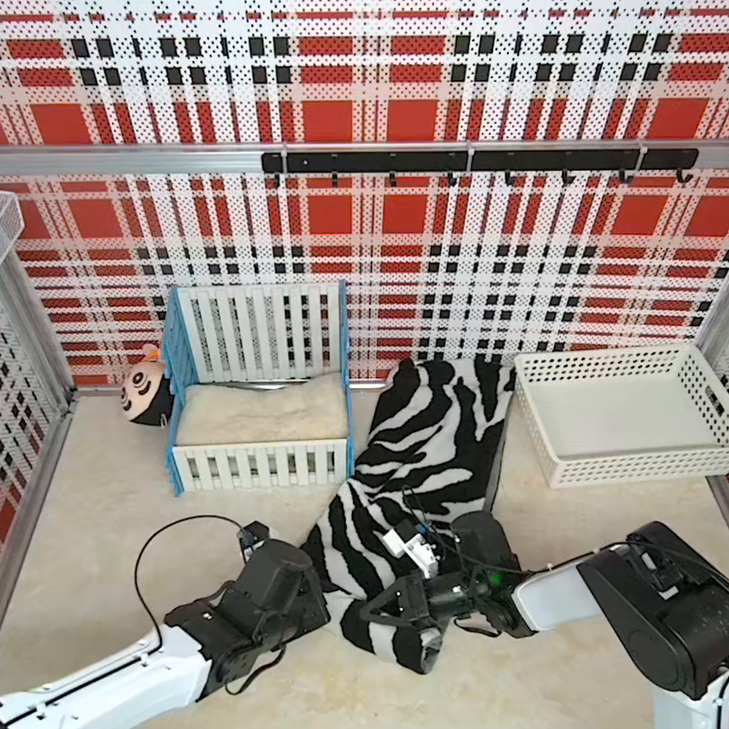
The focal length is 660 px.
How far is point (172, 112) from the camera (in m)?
0.886
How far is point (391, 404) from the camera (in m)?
1.212
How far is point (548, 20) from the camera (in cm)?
80.1
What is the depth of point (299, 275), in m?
1.109
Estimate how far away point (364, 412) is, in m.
1.209
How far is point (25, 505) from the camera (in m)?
1.136
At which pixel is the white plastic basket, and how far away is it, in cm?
(684, 427), 118.2 cm
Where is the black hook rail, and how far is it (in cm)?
(629, 162), 90.6 cm
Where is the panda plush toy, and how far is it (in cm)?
(145, 395), 111.3 cm
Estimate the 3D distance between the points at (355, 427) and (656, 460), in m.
0.498
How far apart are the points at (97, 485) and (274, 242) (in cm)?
49.8
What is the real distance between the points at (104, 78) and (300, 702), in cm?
85.3
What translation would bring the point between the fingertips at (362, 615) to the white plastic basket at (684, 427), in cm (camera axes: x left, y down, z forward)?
-58.5, -26.8, 27.7
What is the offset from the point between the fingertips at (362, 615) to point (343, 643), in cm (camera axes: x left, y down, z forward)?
2.6, 3.9, 0.2
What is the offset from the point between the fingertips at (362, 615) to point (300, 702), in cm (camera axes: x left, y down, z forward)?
8.3, 10.8, -3.1
